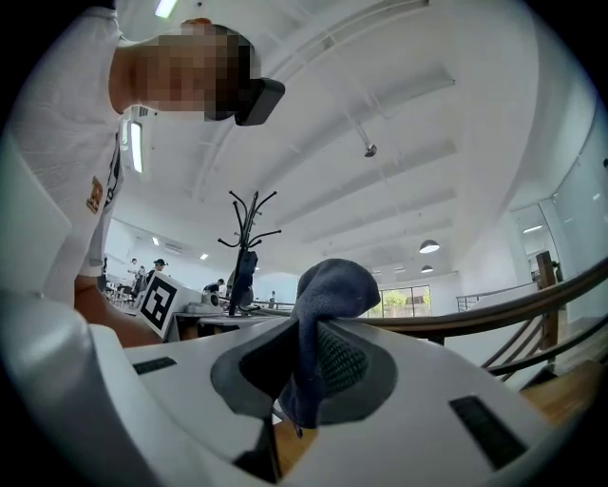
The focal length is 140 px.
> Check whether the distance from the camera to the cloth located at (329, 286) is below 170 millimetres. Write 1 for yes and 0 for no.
1
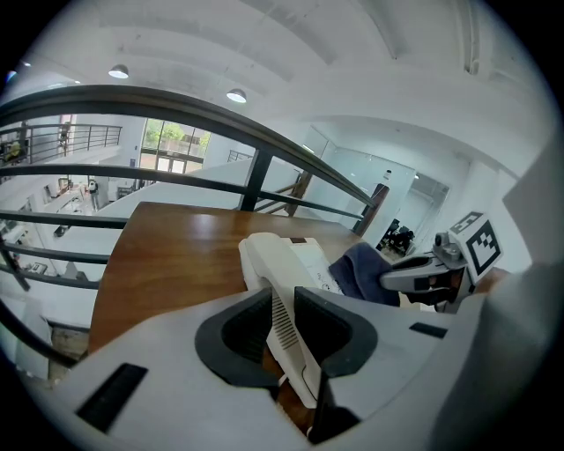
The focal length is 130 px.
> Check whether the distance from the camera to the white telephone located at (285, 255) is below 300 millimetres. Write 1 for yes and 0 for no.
1
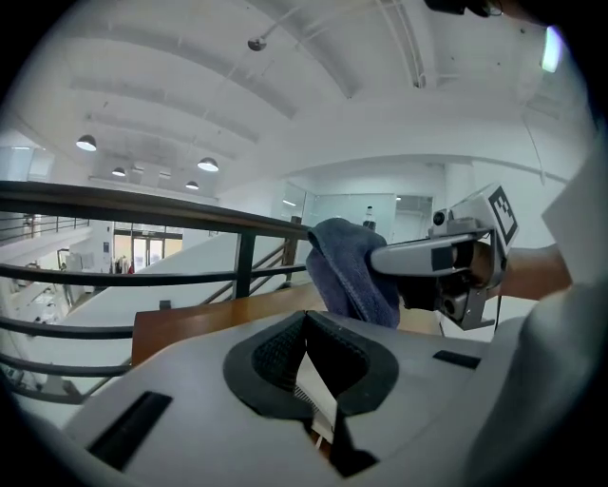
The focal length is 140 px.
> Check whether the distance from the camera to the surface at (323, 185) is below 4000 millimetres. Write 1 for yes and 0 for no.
0
